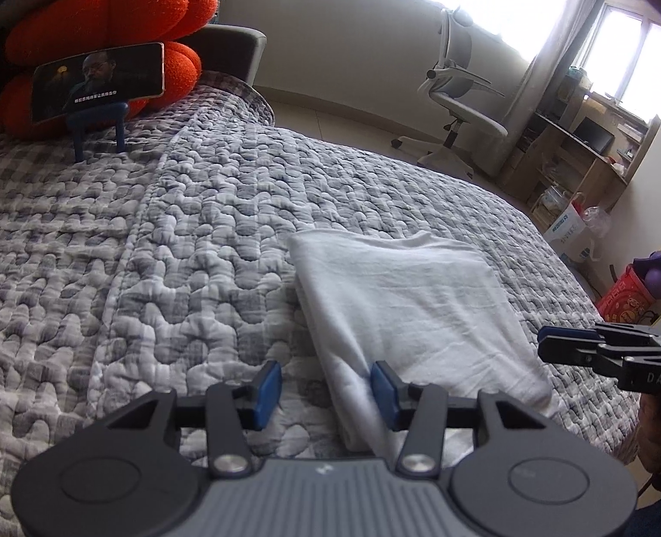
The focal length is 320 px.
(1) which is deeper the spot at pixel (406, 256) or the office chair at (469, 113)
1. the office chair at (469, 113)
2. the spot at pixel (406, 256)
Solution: 1
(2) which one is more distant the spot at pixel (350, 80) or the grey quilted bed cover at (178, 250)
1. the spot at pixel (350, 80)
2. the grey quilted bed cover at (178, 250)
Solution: 1
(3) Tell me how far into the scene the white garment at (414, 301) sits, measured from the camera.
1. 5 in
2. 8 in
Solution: 2
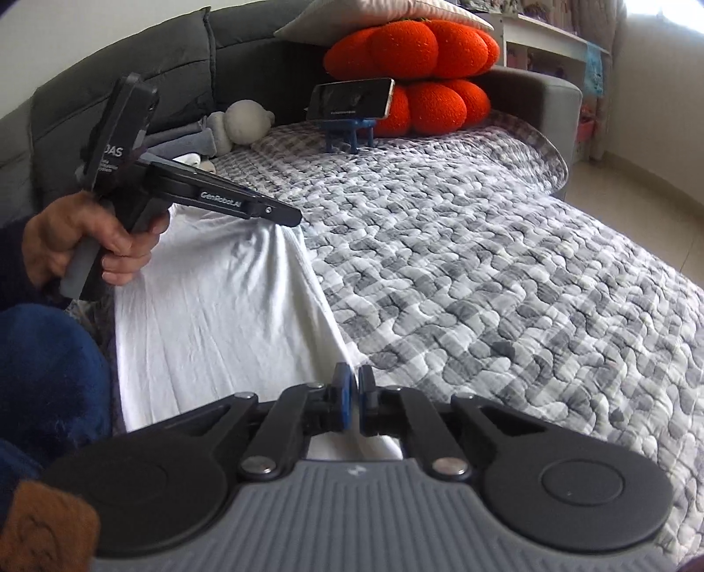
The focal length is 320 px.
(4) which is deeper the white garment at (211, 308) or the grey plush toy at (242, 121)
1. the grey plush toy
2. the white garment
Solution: 1
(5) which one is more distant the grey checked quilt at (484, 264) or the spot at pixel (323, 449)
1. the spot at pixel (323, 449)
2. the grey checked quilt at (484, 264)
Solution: 2
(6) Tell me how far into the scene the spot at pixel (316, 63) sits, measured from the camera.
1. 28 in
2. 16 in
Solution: 1
